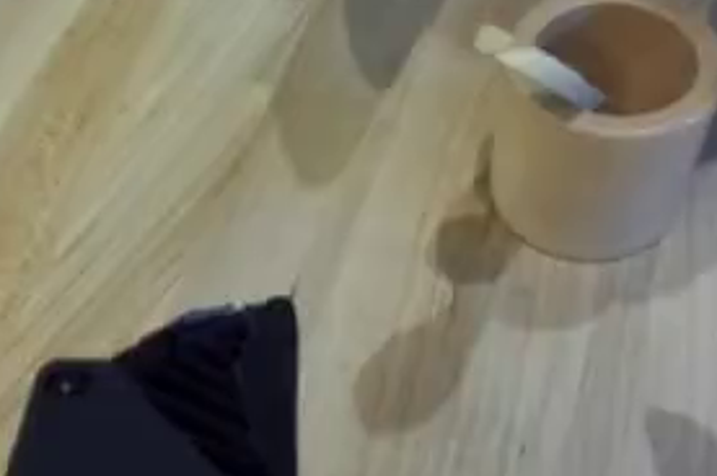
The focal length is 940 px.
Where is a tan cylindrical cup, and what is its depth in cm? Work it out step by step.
Position in the image: (594, 166)
Endpoints: (500, 98), (697, 152)
Apparent size = sqrt((697 - 500)**2 + (152 - 98)**2) = 204 px
Physical size ~ 5.4 cm
Distance = focal length * physical size / apparent size = 940 * 5.4 / 204 = 24.9 cm
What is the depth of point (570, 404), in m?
0.260
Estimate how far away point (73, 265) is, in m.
0.302
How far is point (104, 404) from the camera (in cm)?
14.3
